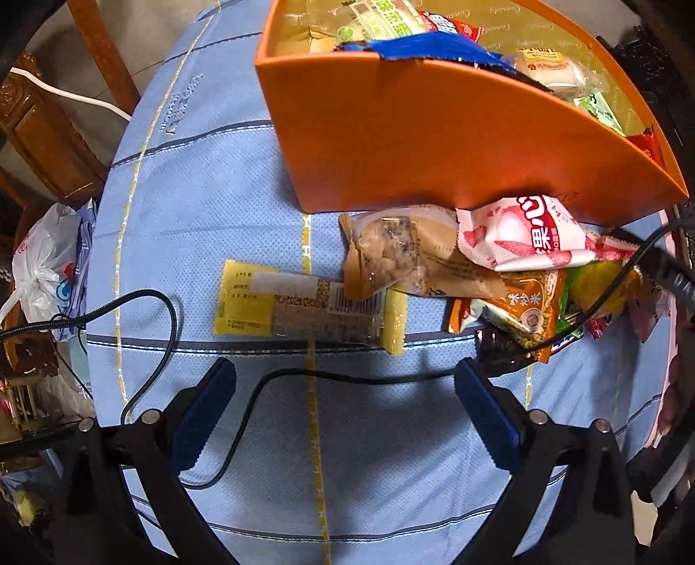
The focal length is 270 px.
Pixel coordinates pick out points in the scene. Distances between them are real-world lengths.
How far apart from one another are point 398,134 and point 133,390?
0.752 ft

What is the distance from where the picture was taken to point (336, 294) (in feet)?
0.489

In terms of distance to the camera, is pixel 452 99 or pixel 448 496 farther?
pixel 448 496

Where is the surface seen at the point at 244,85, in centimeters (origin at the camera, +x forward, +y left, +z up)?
(17.2, 8.8, 17.6)

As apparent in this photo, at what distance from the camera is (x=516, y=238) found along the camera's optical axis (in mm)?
110

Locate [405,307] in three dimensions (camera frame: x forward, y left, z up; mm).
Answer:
(151, -35, -12)

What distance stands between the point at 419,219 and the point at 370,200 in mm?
36

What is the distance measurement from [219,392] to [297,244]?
9.7 centimetres

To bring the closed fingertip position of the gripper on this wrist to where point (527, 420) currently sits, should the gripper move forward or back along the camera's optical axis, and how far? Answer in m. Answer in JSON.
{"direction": "back", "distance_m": 0.071}

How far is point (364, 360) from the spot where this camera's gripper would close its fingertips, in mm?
22

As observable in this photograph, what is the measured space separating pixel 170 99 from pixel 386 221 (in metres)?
0.250

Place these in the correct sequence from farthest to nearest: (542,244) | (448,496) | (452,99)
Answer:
(448,496)
(542,244)
(452,99)

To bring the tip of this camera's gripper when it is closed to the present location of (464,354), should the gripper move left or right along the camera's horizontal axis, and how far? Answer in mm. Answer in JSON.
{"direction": "right", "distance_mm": 75}

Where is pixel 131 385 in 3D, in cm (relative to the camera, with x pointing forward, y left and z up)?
(14.1, 15.9, -7.4)

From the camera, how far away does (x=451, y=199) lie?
0.144 metres

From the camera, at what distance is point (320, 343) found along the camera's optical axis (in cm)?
14.9

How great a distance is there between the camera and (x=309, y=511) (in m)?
0.134

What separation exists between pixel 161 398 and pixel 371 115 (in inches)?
7.98

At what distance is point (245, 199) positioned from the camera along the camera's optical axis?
159mm

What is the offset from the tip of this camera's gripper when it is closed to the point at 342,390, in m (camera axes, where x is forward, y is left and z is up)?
(0.016, 0.001, -0.025)

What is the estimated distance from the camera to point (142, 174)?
16.1 cm

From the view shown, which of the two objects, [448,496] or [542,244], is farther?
[448,496]

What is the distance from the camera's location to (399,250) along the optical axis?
5.05 inches

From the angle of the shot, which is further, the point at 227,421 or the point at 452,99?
the point at 227,421

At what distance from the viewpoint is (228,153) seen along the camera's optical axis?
16.3cm

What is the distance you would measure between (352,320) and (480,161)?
0.106m

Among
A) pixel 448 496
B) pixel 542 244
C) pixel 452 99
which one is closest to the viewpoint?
pixel 452 99
